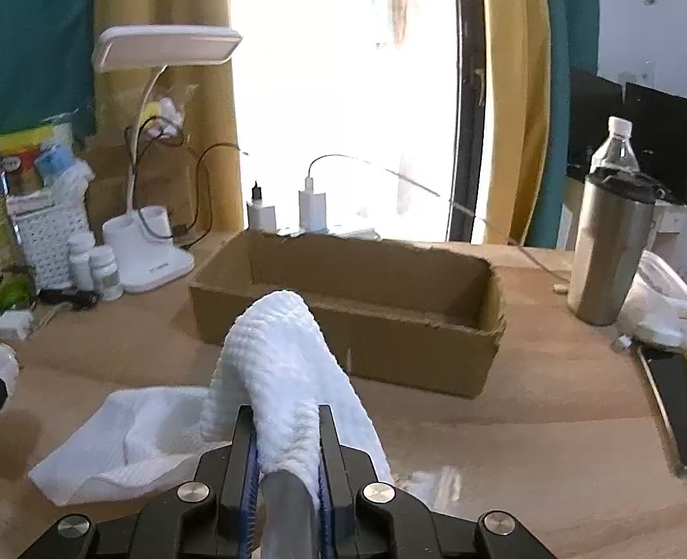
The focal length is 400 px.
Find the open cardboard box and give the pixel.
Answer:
(353, 304)

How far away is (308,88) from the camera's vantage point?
1737 millimetres

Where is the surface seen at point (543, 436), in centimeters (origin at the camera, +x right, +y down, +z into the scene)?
(16.0, 11.5, 26.2)

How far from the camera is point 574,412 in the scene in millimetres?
281

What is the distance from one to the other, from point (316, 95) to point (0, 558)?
193.4 cm

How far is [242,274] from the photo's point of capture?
1.374ft

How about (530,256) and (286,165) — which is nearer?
(530,256)

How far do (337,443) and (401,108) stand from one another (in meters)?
1.77

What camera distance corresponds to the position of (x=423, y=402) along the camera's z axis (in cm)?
29.9

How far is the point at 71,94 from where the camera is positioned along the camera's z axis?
53.2cm

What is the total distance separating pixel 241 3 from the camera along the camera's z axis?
59.60 inches

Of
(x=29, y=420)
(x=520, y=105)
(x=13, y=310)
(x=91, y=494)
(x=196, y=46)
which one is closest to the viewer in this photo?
(x=91, y=494)

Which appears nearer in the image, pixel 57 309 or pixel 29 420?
pixel 29 420

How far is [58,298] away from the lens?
38.8 cm

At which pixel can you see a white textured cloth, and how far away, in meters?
[282, 381], 0.110 meters

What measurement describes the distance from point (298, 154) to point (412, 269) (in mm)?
1666

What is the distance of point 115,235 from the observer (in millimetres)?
425

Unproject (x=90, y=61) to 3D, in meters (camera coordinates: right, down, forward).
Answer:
(-0.429, -0.406, 0.521)

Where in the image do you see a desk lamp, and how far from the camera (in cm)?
[154,253], 47.2 cm

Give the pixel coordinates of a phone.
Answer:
(686, 413)

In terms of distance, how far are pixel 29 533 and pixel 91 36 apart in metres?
0.74
